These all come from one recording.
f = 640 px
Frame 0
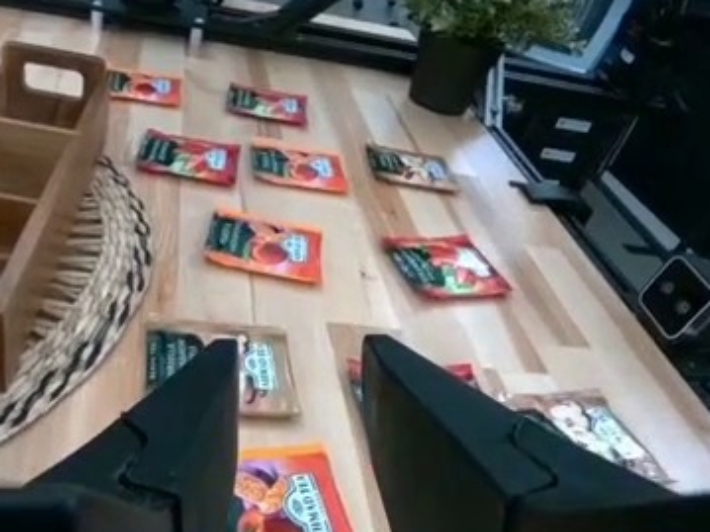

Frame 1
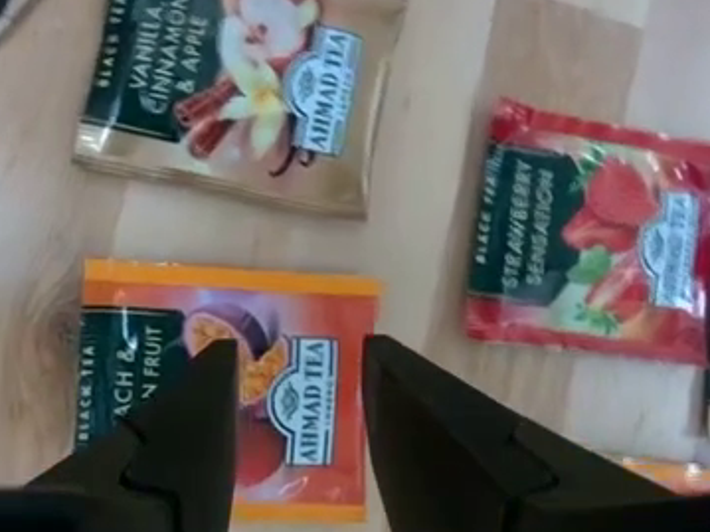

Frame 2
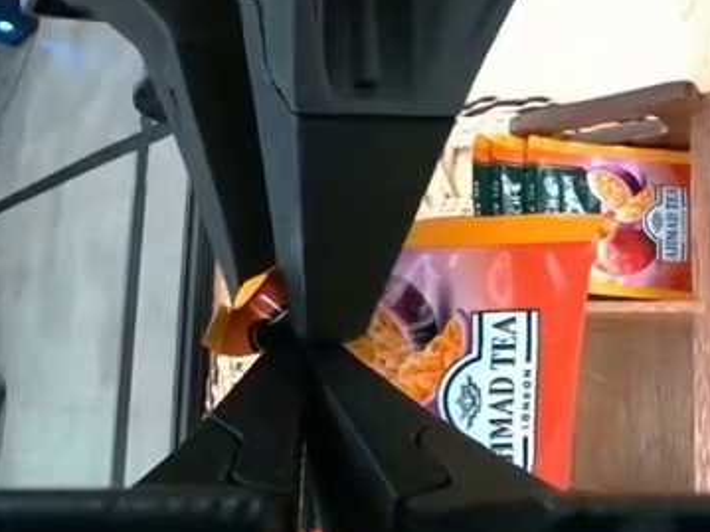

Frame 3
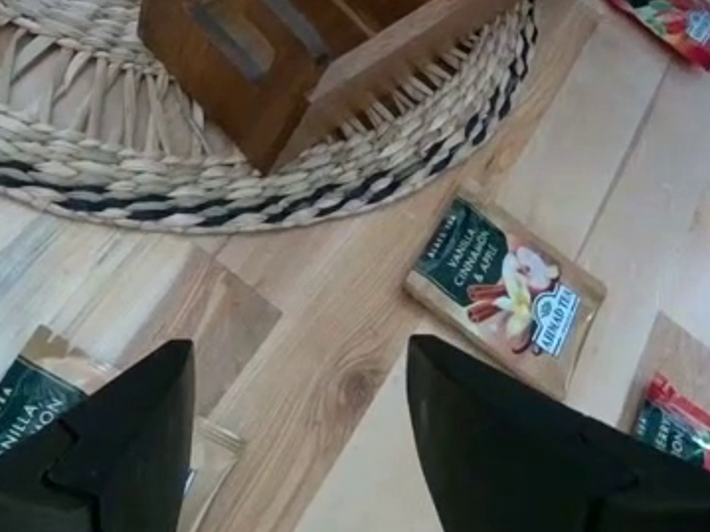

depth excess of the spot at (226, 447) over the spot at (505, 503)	12 cm
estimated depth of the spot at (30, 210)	20 cm
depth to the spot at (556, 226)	30 cm
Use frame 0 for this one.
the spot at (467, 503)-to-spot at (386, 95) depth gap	63 cm
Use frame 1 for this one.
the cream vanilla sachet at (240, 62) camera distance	16 cm
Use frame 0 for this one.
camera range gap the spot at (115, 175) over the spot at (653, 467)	6 cm
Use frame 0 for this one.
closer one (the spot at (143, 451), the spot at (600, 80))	The spot at (143, 451)
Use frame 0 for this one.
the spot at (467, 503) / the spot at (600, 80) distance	88 cm
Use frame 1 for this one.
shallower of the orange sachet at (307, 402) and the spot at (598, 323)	The orange sachet at (307, 402)
